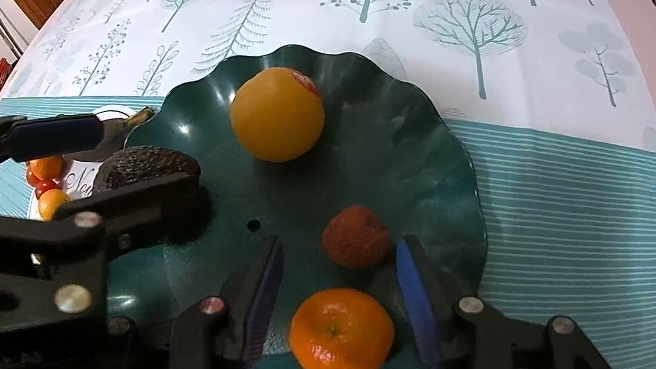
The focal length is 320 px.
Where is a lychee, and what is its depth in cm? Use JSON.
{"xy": [357, 237], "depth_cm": 14.3}
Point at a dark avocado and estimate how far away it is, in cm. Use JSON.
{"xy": [143, 165], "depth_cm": 15.4}
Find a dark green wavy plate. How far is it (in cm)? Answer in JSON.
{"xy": [422, 165], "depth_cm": 17.0}
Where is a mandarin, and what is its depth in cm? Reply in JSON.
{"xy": [341, 334], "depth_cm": 11.7}
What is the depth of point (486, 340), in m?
0.062
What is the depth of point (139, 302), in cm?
16.1
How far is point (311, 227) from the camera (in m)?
0.173
